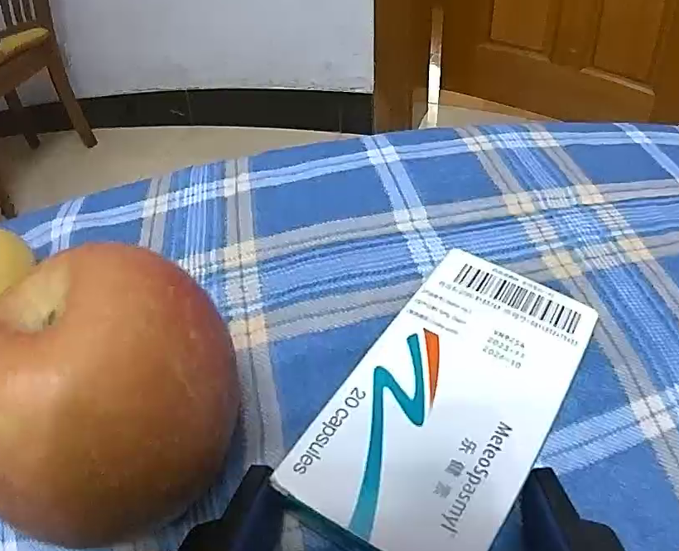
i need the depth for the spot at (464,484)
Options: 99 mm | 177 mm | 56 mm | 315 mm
99 mm
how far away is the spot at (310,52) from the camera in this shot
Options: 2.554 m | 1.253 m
1.253 m
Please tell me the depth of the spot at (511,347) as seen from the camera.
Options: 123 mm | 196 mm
123 mm
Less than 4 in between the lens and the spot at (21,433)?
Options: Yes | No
Yes
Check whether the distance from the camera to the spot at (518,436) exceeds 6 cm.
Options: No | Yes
Yes
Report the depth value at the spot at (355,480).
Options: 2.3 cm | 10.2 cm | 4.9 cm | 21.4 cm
10.2 cm
